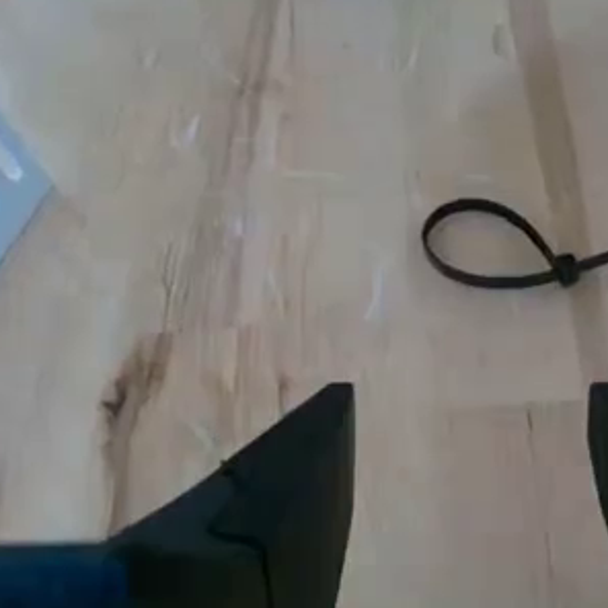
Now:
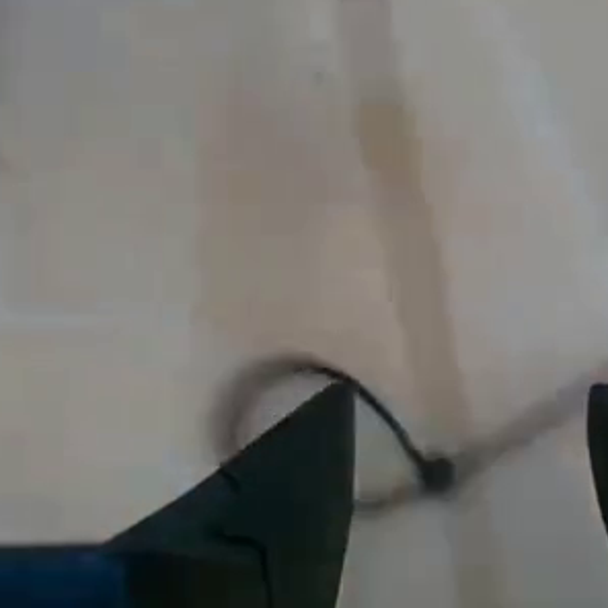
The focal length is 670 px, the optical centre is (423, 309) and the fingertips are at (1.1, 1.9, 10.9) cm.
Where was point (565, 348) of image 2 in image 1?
out of view
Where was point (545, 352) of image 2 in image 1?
out of view
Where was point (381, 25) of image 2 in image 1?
[541, 9]
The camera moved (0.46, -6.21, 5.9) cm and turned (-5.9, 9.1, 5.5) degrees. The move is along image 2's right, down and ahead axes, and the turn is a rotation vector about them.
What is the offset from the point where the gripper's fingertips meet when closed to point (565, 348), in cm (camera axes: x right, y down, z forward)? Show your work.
Match in image 1: out of view, so can't triangulate
Depth by eye: about 13.8 cm
Right of the camera = (x - centre x) * depth / focal length = (565 - 423) * 13.8 / 670 = 2.9 cm
Down from the camera = (y - centre y) * depth / focal length = (348 - 309) * 13.8 / 670 = 0.8 cm
From the fingertips = (right, down, depth) - fingertips = (2.9, 0.8, 13.8) - (1.1, 1.9, 10.9) = (1.8, -1.1, 2.9) cm
Between the fingers? no
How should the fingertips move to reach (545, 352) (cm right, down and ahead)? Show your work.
Match in image 1: out of view, so can't triangulate
Depth by eye: about 13.8 cm
Right of the camera = (x - centre x) * depth / focal length = (545 - 423) * 13.8 / 670 = 2.5 cm
Down from the camera = (y - centre y) * depth / focal length = (352 - 309) * 13.8 / 670 = 0.9 cm
From the fingertips = (right, down, depth) - fingertips = (2.5, 0.9, 13.8) - (1.1, 1.9, 10.9) = (1.4, -1.0, 2.9) cm
Between the fingers? no
